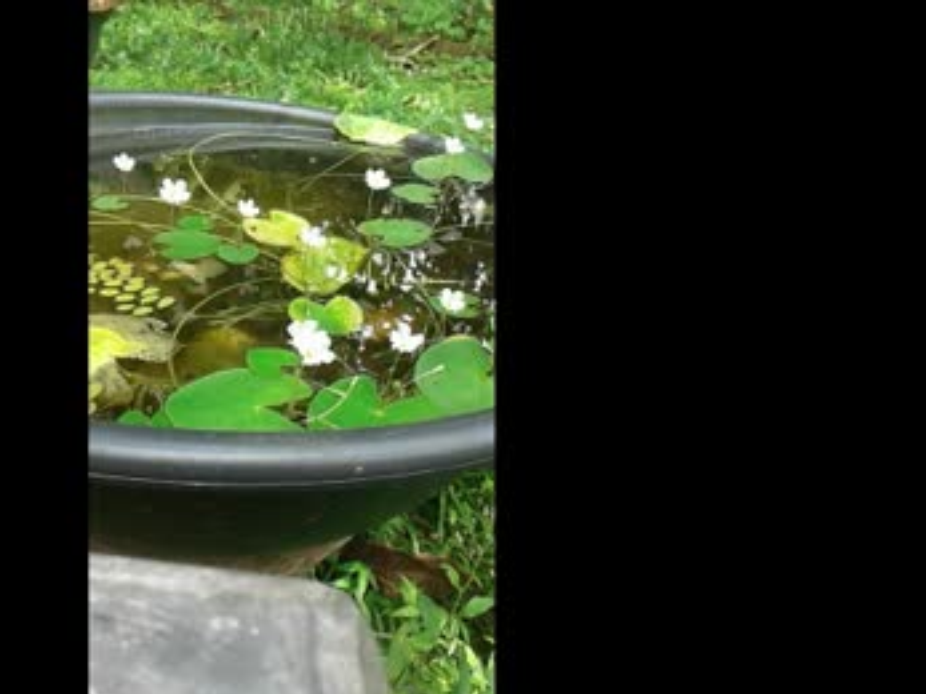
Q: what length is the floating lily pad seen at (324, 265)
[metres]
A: 0.09 metres
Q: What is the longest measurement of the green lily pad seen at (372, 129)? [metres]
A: 0.10 metres
